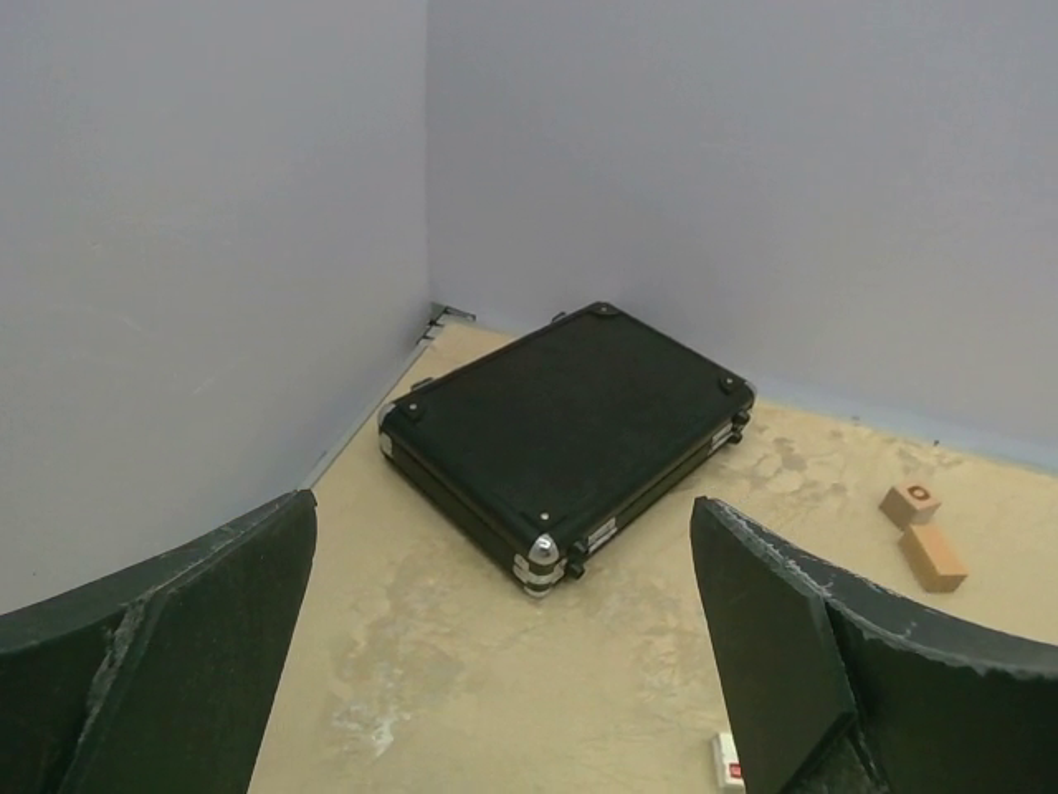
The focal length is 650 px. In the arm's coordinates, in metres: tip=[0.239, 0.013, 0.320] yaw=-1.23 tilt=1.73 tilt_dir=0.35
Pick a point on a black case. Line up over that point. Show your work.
Black case: at (546, 442)
Going straight down, the gripper lands: below the picture
Error right in the picture ≈ 0.035 m
Error up in the picture ≈ 0.290 m
Picture right, in the arm's axes = (cos(yaw), sin(yaw)) = (cos(-1.23), sin(-1.23)) = (0.334, -0.942)
Picture up, in the arm's axes = (-sin(yaw), cos(yaw)) = (0.942, 0.334)
Move = error right × picture right + error up × picture up = 0.035 × (0.334, -0.942) + 0.290 × (0.942, 0.334) = (0.285, 0.064) m
New position = tip + move = (0.239, 0.013) + (0.285, 0.064) = (0.524, 0.077) m
Length of the move = √(0.285² + 0.064²) = 0.292 m
Already lined up (within 0.02 m)? 0.292 ≥ 0.02, so no
